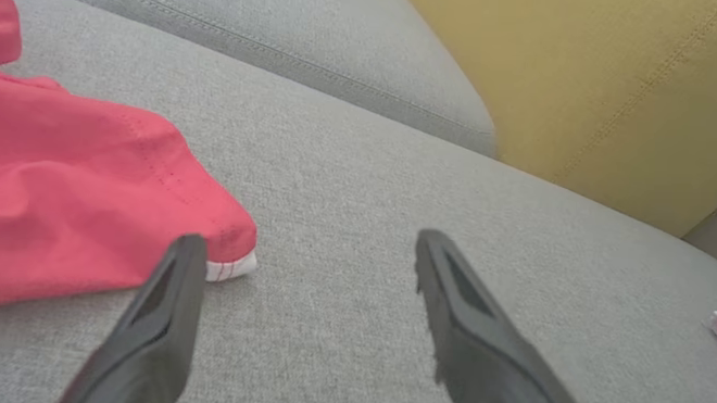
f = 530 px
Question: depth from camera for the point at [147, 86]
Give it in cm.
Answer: 27.5

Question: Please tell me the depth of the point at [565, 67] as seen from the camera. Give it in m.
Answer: 0.724

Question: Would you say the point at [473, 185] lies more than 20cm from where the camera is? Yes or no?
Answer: yes

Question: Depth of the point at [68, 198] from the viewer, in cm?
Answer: 16.6

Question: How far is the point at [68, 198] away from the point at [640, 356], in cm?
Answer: 31.4

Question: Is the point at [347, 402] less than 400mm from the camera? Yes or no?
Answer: yes

